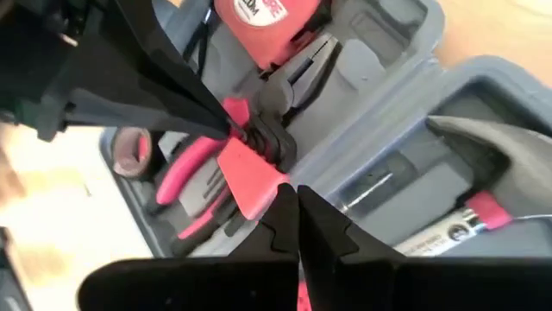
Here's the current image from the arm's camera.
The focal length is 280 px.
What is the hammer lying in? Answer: The grey toolbox case
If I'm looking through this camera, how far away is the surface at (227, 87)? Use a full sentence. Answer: The camera's distance to the surface at (227, 87) comes out to 0.181 m.
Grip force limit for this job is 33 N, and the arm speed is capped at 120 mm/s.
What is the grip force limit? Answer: The grip force limit is 33 N.
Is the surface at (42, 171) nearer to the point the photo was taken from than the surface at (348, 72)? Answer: No.
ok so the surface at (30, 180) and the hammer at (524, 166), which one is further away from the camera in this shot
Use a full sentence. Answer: Of the surface at (30, 180) and the hammer at (524, 166), the more remote from the camera is the surface at (30, 180).
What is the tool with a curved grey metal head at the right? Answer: A hammer
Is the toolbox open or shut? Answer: Open
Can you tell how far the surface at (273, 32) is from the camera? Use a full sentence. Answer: The estimated depth of the surface at (273, 32) from the camera is 0.145 m.
